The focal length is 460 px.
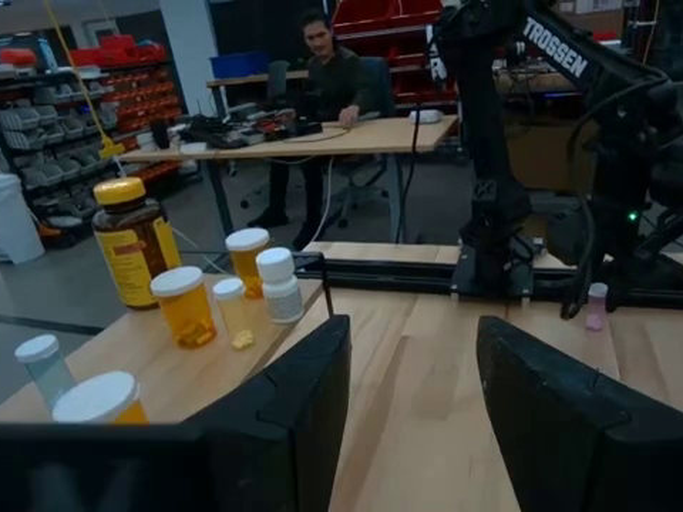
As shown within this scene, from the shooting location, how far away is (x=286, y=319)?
45.6cm

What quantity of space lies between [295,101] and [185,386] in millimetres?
2827

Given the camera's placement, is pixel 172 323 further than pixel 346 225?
No

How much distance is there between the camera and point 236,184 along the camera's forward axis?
4.229 m

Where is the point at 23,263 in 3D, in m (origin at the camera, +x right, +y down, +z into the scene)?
(-2.406, 0.061, 3.685)

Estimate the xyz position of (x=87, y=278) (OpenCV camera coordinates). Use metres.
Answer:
(-1.734, 0.153, 3.298)

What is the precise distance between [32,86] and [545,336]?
14.461 feet

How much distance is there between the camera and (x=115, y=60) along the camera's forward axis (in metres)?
4.436

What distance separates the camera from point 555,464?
2.70 inches

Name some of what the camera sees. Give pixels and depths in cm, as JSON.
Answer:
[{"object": "person", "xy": [336, 71], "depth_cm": 299.6}]

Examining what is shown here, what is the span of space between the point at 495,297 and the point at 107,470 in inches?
28.44

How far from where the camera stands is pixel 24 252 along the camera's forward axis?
12.103 ft

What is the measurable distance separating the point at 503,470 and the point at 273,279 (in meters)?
0.290

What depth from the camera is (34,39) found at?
3950 millimetres

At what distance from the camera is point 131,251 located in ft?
1.635

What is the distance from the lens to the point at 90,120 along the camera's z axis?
160.29 inches

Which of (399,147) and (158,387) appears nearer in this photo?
(158,387)

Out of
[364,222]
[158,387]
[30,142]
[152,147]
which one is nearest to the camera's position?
[158,387]
